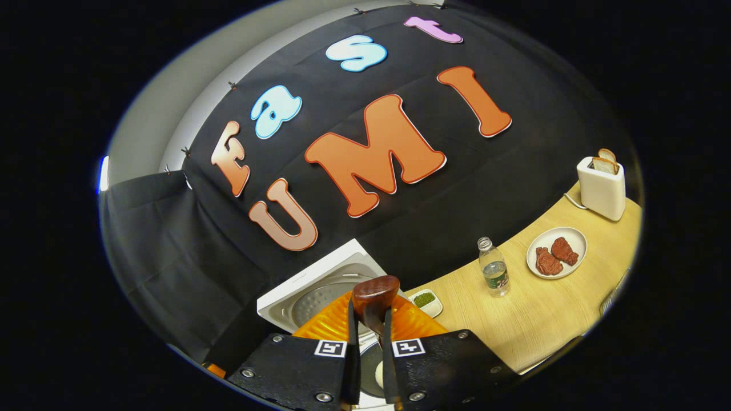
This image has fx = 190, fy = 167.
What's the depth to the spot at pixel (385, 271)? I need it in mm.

653 millimetres

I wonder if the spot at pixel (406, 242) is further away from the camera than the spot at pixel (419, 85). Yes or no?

yes

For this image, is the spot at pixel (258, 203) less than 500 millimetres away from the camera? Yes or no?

no

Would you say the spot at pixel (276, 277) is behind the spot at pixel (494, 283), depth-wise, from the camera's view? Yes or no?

yes

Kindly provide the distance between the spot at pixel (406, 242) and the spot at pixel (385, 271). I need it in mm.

166 millimetres

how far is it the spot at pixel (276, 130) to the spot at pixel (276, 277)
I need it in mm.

780 millimetres

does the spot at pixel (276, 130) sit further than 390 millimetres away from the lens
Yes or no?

yes

